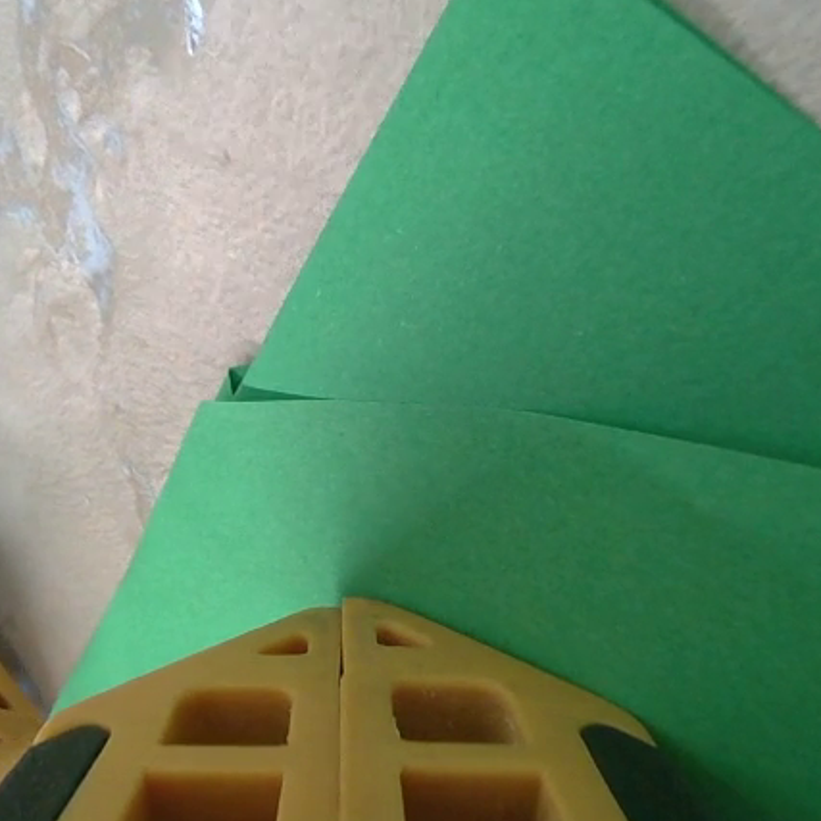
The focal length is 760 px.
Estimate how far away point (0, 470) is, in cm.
17.0
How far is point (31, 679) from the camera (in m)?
0.203
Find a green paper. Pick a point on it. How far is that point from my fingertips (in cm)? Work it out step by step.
Where the fingertips would meet: pixel (347, 637), depth ~ 9.4 cm
Green paper: pixel (587, 225), depth ~ 5.9 cm
Forward = object depth - fingertip depth = 5.9 - 9.4 = -3.5 cm
Right of the fingertips ~ 1.8 cm
Down from the fingertips ~ -4.5 cm
Total distance = sqrt(forward**2 + right**2 + down**2) = sqrt((-3.5)**2 + 1.8**2 + (-4.5)**2) = 6.0 cm
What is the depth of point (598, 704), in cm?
6.7
